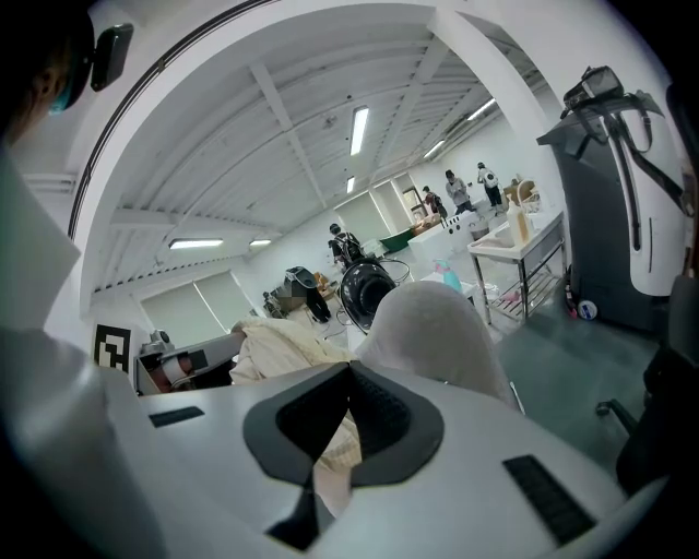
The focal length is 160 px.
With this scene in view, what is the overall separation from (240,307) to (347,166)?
5.36 meters

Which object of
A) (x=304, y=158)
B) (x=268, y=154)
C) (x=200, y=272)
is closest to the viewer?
(x=268, y=154)

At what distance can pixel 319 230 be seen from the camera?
505.2 cm

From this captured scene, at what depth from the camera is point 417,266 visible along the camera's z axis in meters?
3.52

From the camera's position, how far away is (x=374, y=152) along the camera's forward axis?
3.52 metres

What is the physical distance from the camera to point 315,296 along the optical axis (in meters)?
3.15

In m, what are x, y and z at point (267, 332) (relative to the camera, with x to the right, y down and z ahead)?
(-0.096, 0.060, 0.173)

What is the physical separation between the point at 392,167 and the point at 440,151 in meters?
1.90

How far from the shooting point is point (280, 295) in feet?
17.25

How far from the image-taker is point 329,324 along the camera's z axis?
317.8cm

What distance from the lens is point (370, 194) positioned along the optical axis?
5.02 m

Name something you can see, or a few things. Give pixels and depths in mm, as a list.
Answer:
- garment (279, 351): 162 mm

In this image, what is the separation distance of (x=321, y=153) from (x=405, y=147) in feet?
9.56

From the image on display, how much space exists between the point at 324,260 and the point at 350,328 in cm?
436.5

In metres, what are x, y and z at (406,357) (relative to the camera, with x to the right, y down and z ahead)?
(0.137, 0.192, 0.375)

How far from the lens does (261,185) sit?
8.140 ft

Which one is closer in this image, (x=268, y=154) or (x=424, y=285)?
(x=424, y=285)

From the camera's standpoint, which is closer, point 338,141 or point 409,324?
point 409,324
